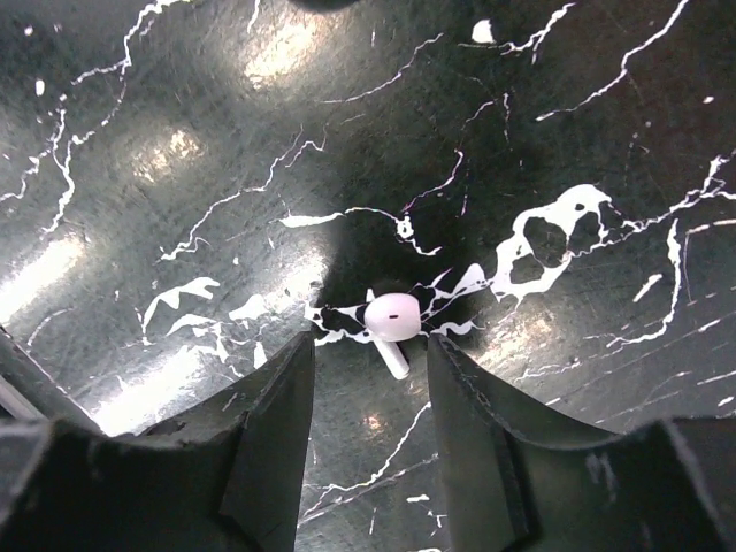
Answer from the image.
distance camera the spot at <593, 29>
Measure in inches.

4.6 inches, roughly.

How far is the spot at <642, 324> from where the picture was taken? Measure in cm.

About 14.4 centimetres from the camera.

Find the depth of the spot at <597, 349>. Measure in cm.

Roughly 14.8 centimetres.

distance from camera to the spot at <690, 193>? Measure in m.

The spot at <690, 193> sits about 0.129 metres away.

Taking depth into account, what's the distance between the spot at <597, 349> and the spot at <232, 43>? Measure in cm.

The distance is about 14.7 centimetres.

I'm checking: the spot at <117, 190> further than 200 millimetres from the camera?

No.

